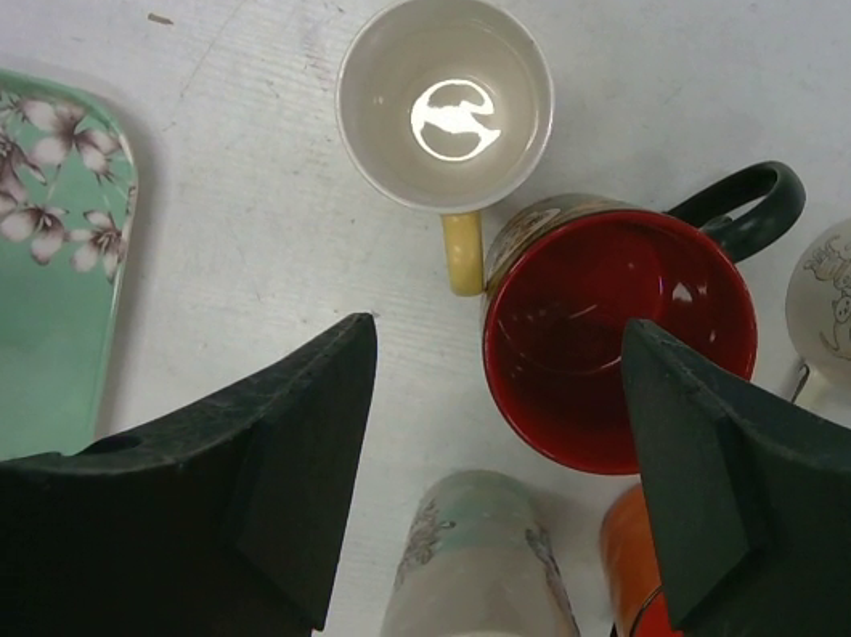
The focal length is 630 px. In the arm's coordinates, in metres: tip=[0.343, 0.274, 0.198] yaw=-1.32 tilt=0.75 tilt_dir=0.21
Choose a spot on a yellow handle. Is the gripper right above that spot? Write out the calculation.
Yellow handle: at (461, 228)
Spot straight below the gripper: (491, 268)
Gap right in the image ~ -0.011 m
Gap up in the image ~ 0.016 m
Image right, in the arm's axes = (cos(yaw), sin(yaw)) = (cos(-1.32), sin(-1.32)) = (0.248, -0.969)
Image up, in the arm's axes = (-sin(yaw), cos(yaw)) = (0.969, 0.248)
Move = gap right * image right + gap up * image up = -0.011 * (0.248, -0.969) + 0.016 * (0.969, 0.248) = (0.013, 0.015) m
Target = tip + move = (0.343, 0.274) + (0.013, 0.015) = (0.356, 0.289) m
Length of the move = sqrt(0.013**2 + 0.015**2) = 0.01985 m
Lined up (within 0.02 m)? 0.01985 < 0.02, so yes
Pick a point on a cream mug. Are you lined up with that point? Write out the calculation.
Cream mug: at (443, 92)
Spot straight below the gripper: (491, 268)
Gap right in the image ~ -0.023 m
Gap up in the image ~ 0.079 m
Image right, in the arm's axes = (cos(yaw), sin(yaw)) = (cos(-1.32), sin(-1.32)) = (0.248, -0.969)
Image up, in the arm's axes = (-sin(yaw), cos(yaw)) = (0.969, 0.248)
Move = gap right * image right + gap up * image up = -0.023 * (0.248, -0.969) + 0.079 * (0.969, 0.248) = (0.071, 0.042) m
Target = tip + move = (0.343, 0.274) + (0.071, 0.042) = (0.414, 0.316) m
Length of the move = sqrt(0.071**2 + 0.042**2) = 0.082 m
Lined up (within 0.02 m)? 0.082 >= 0.02, so no
